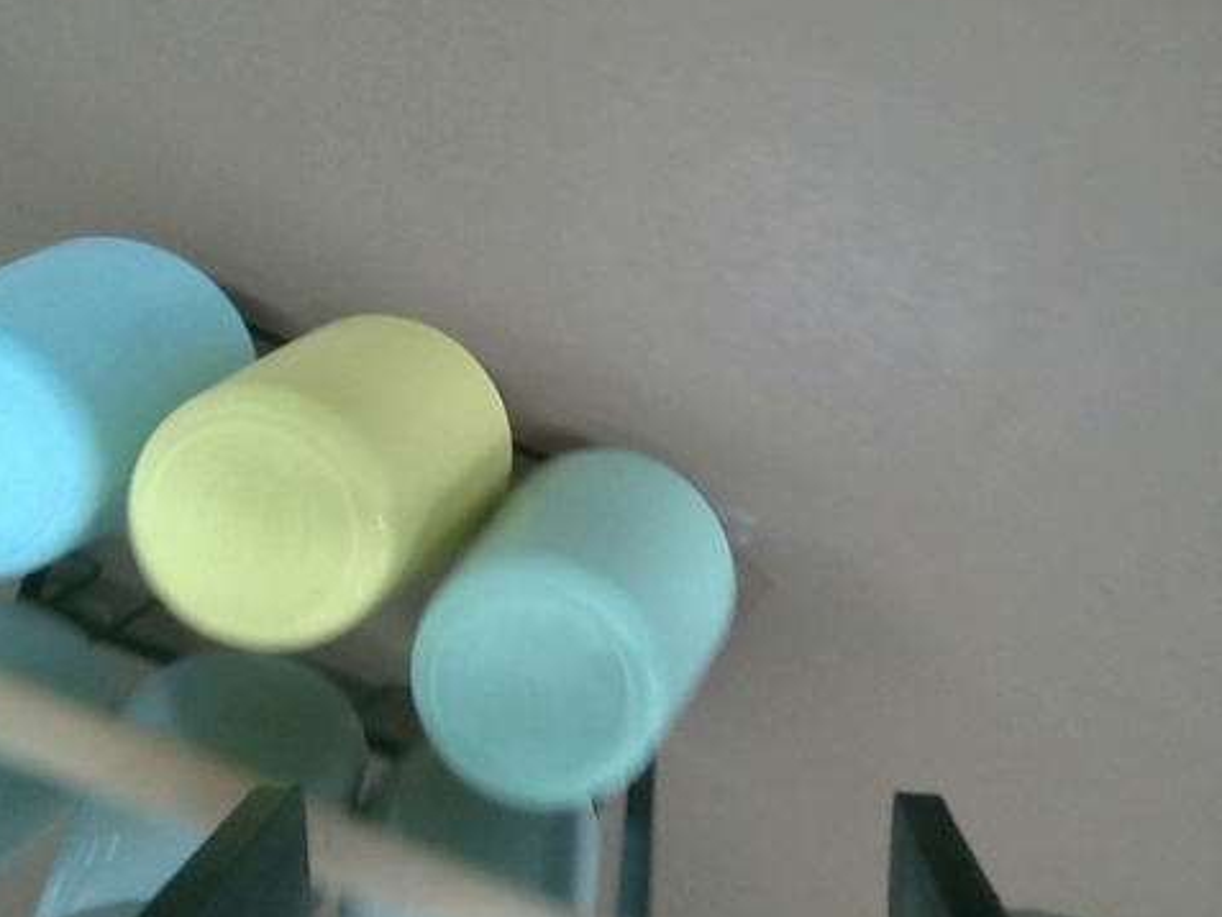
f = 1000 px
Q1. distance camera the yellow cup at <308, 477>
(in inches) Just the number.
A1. 8.1

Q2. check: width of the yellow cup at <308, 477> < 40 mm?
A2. no

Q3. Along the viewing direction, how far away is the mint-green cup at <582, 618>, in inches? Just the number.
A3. 8.6

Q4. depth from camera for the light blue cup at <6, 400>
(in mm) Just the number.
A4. 199

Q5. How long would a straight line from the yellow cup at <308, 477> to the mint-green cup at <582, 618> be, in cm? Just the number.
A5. 6.5

